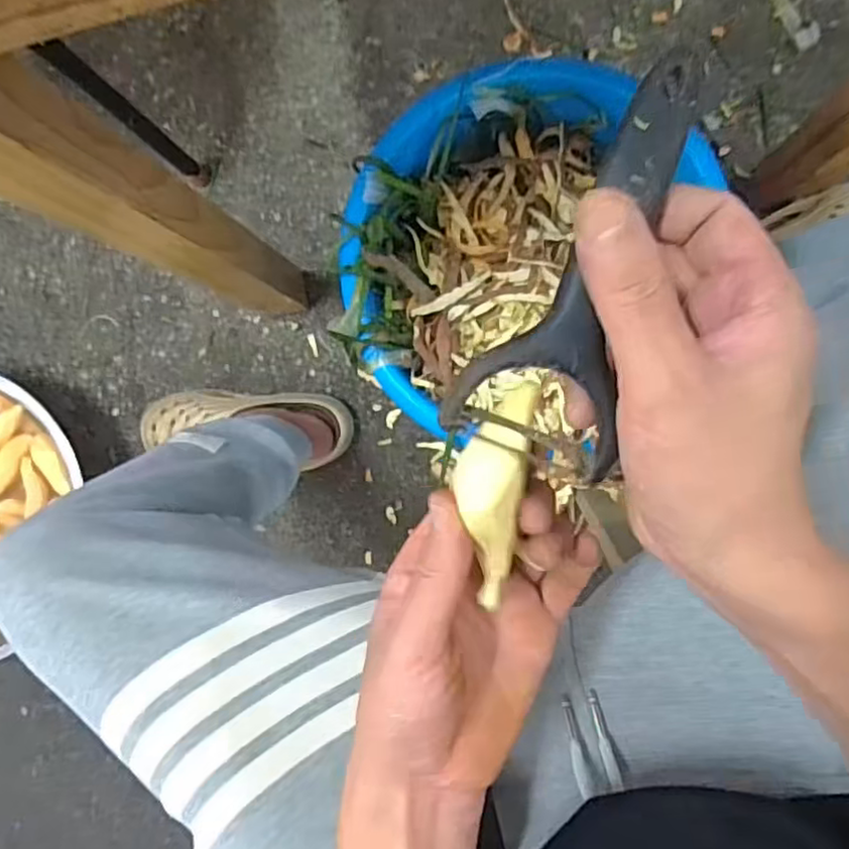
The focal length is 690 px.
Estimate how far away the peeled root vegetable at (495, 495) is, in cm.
26.2
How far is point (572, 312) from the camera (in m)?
0.222
